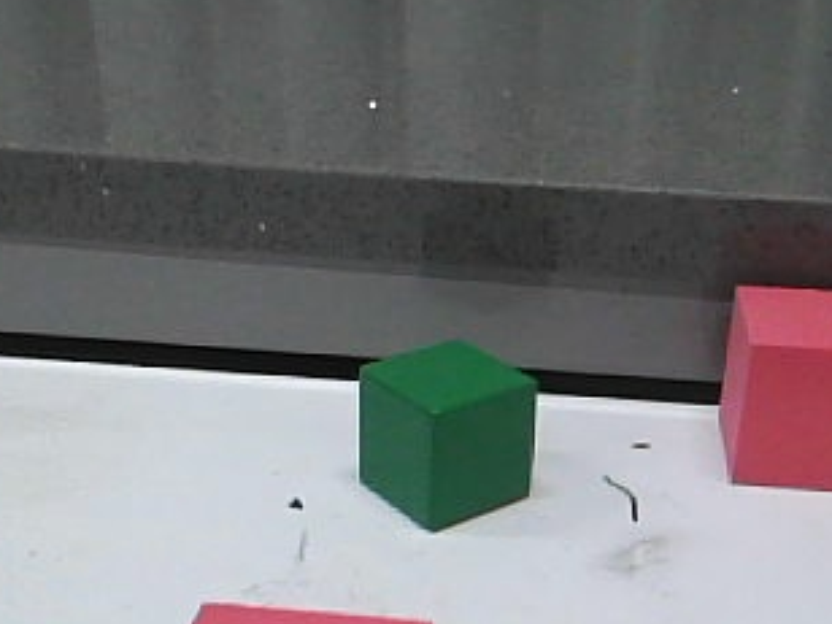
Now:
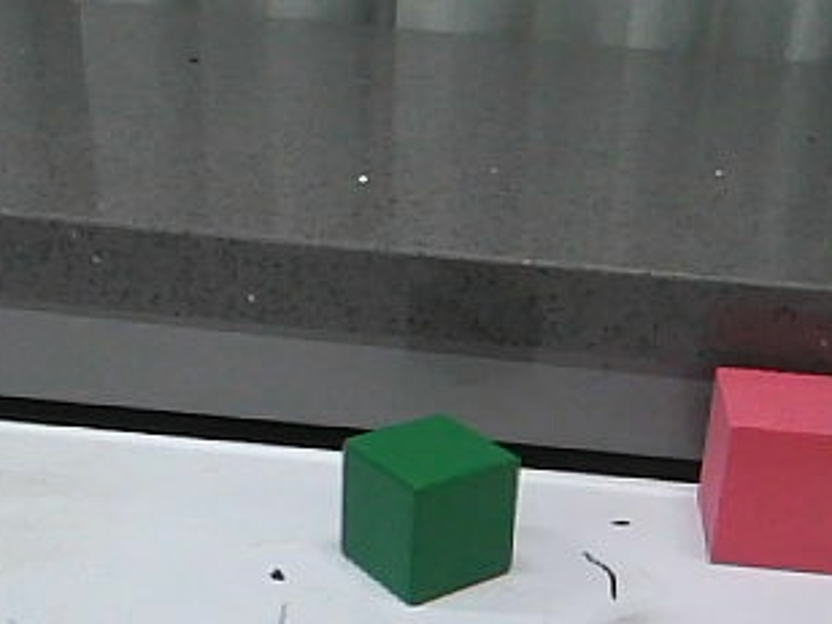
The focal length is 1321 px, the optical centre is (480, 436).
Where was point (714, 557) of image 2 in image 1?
[735, 478]
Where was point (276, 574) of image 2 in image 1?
[295, 502]
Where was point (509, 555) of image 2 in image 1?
[528, 479]
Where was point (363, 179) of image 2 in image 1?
[373, 105]
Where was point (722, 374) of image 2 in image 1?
[742, 292]
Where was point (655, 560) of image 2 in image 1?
[675, 482]
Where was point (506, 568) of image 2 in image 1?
[526, 493]
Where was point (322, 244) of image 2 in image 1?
[332, 171]
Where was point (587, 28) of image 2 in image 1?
out of view
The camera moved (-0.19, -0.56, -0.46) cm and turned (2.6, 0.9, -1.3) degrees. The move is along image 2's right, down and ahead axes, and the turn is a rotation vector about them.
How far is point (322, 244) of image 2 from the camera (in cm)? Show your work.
Same point in image 1: (332, 171)
Lens distortion: small
With the camera's turn undone = (332, 171) rotated by (-2.6, -0.9, 1.3) degrees = (318, 229)
Shift in y = 229 − 244 = -15 px
Pixels from centre = 229 − 436 = -207 px
Depth = (focal length × move down − pixels from centre × move ahead) / shift = (1321 × (-0.56) − (-207) × (-0.46)) / (-15) = (-739.76 − 95.22) / (-15) = -834.98 / (-15) = 55.7 cm
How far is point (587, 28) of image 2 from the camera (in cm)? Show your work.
Same point in image 1: out of view, so can't triangulate
Depth by eye ≈ 116.2 cm
